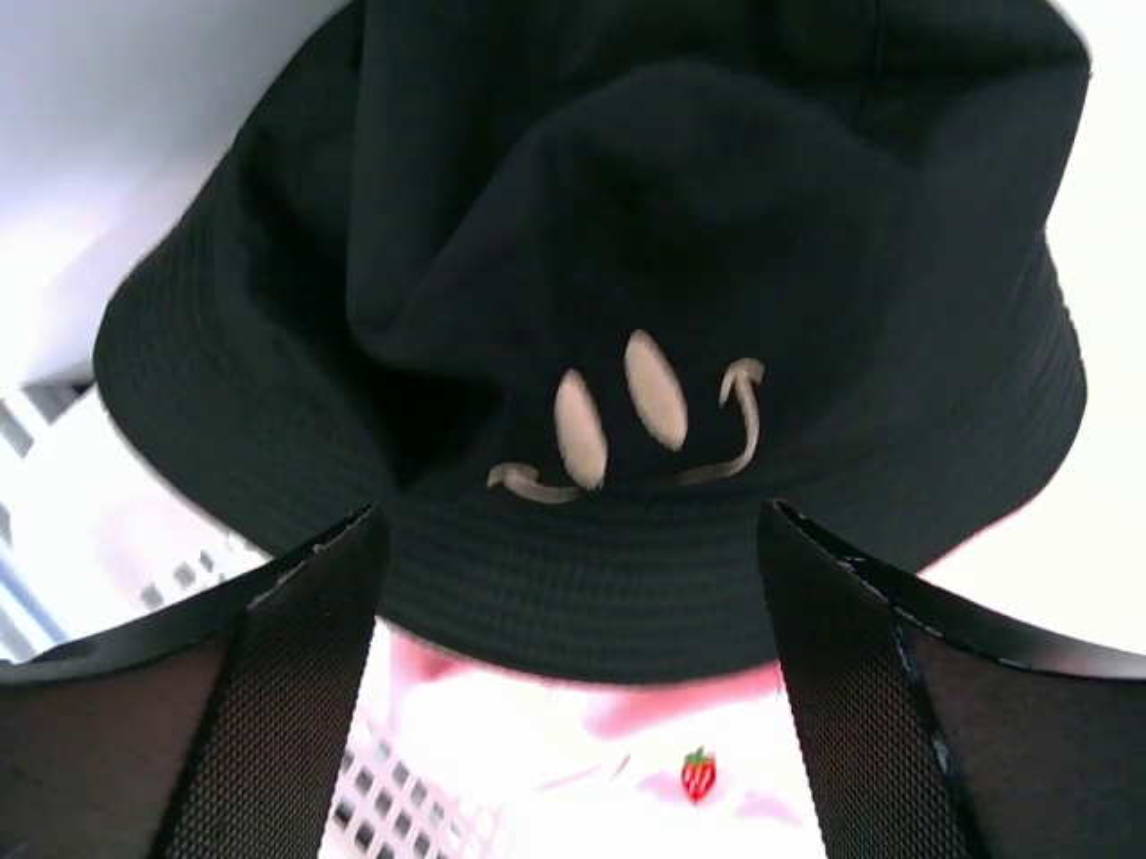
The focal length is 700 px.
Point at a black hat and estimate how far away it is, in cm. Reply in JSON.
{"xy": [555, 281], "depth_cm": 12.6}
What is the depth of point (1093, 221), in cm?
30.3
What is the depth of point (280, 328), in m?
0.156
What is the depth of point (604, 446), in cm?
13.1
